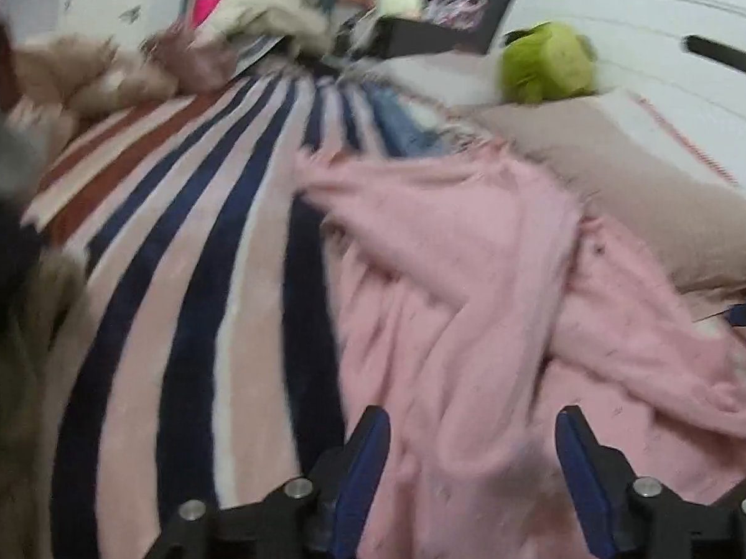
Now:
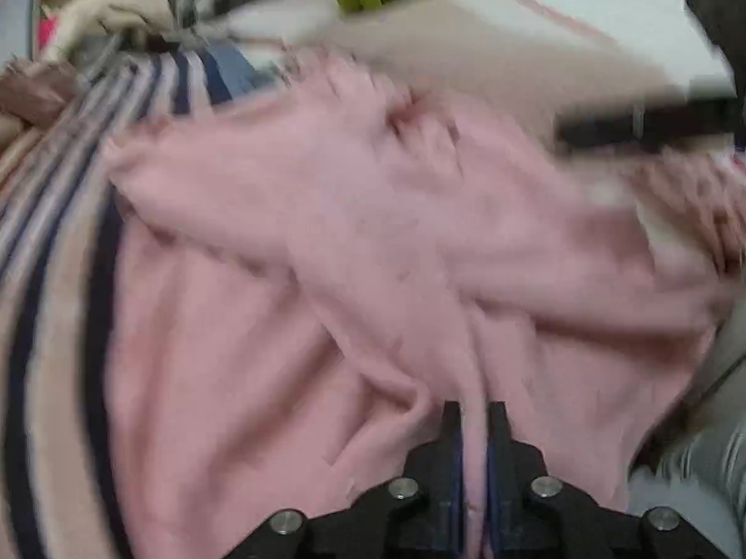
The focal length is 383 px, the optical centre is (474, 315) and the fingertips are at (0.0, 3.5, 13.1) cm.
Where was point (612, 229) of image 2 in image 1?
[711, 357]
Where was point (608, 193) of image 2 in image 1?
[712, 328]
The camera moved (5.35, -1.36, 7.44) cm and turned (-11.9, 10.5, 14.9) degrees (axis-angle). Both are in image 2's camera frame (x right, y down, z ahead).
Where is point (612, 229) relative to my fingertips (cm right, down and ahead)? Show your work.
Same point in image 1: (711, 357)
Lens distortion: too large to triangulate
Depth ≈ 19.4 cm
Right of the camera ≈ 7.5 cm
Down from the camera ≈ -4.6 cm
From the fingertips = (right, down, depth) - fingertips = (7.5, -4.6, 19.4) - (0.0, 3.5, 13.1) = (7.5, -8.1, 6.3) cm
If I closed now, would that point be between the fingertips? no
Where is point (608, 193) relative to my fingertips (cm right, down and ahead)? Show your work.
Same point in image 1: (712, 328)
Lens distortion: too large to triangulate
Depth ≈ 28.9 cm
Right of the camera ≈ 11.0 cm
Down from the camera ≈ -10.0 cm
From the fingertips = (right, down, depth) - fingertips = (11.0, -10.0, 28.9) - (0.0, 3.5, 13.1) = (11.0, -13.5, 15.8) cm
If I closed now, would that point be between the fingertips? no
